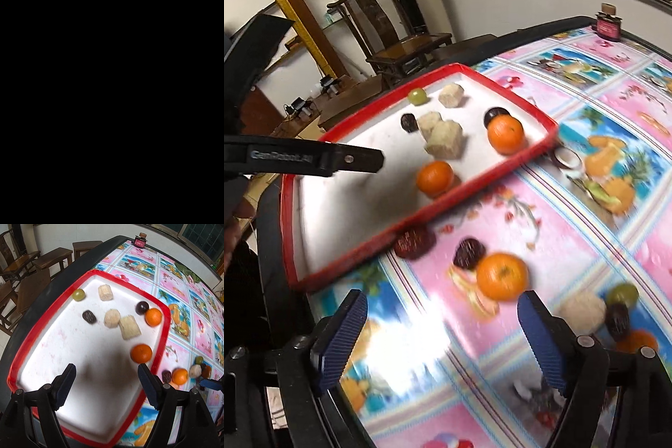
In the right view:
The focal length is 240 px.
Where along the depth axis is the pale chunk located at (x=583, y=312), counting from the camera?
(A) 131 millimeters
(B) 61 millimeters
(A) 131 millimeters
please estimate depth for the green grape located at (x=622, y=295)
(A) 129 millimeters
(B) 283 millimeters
(A) 129 millimeters
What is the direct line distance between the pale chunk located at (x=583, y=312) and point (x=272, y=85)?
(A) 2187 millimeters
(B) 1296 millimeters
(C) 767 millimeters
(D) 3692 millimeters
(A) 2187 millimeters
